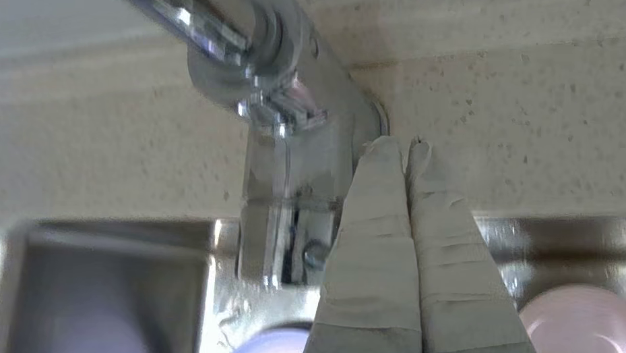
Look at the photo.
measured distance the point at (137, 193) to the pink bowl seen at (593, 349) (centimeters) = 38.3
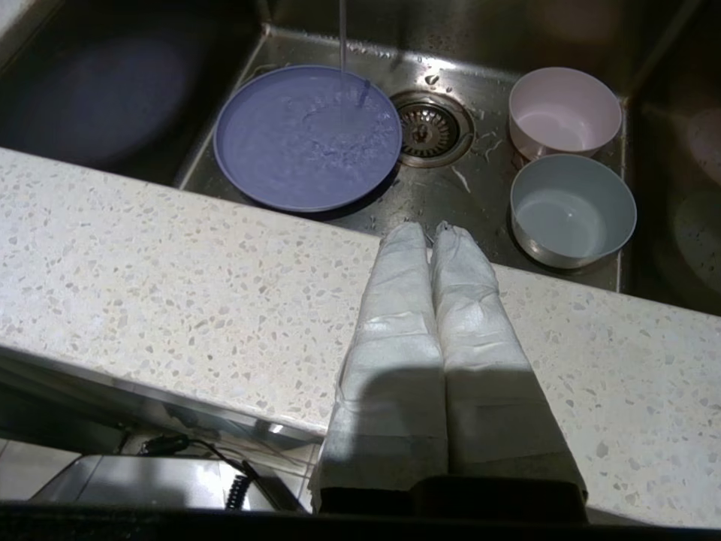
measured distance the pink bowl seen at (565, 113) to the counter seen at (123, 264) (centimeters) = 50.5
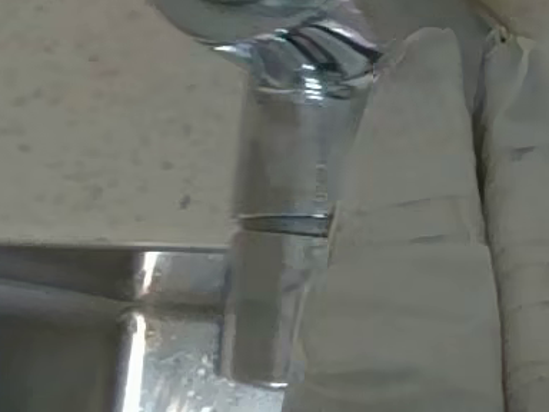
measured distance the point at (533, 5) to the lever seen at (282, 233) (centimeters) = 10.6
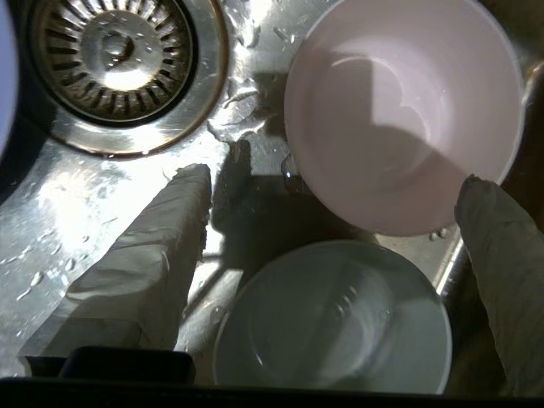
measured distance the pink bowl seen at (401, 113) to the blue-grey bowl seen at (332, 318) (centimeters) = 13.2
